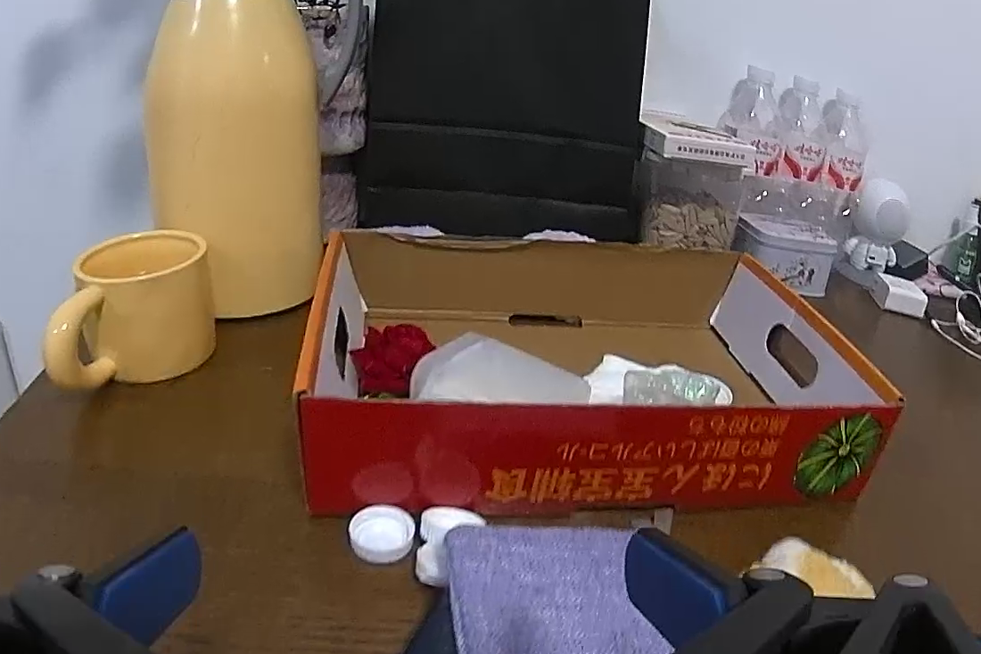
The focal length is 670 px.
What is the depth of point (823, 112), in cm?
62.6
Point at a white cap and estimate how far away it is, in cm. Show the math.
Location: (382, 532)
Edges: (349, 534), (414, 534)
Size in pixels = 414 - 349 = 65 px
Real size ≈ 3.0 cm
Depth = focal length · real size / size in pixels = 670 · 3.0 / 65 = 30.9 cm
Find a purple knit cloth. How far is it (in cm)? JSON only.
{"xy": [550, 632], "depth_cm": 21.9}
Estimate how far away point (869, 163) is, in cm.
65.2
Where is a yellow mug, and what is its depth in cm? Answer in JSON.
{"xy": [144, 314], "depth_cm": 39.1}
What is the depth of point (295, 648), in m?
0.25
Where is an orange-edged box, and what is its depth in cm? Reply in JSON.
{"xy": [803, 431], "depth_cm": 29.7}
